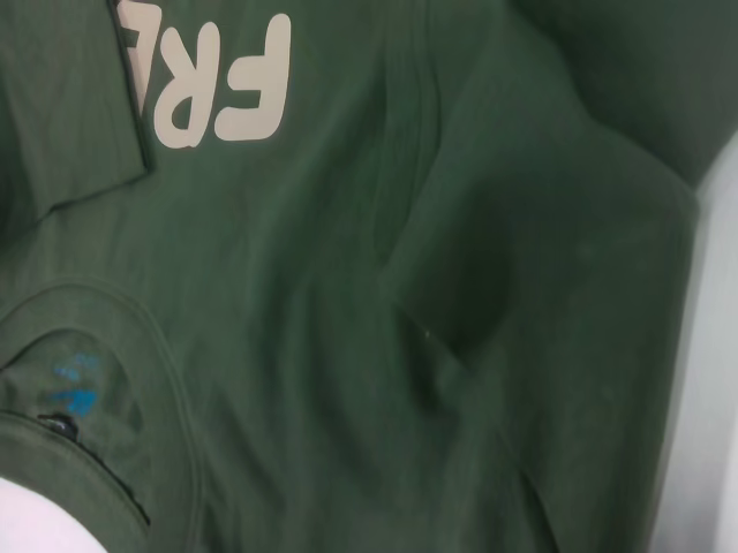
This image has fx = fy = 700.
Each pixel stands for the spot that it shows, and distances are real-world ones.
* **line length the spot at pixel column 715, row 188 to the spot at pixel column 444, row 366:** 3.7in
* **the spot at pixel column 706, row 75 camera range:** 7.5in
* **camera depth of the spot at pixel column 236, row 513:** 10.4in
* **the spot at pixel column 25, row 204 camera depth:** 13.6in
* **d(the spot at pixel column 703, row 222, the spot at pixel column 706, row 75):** 1.6in
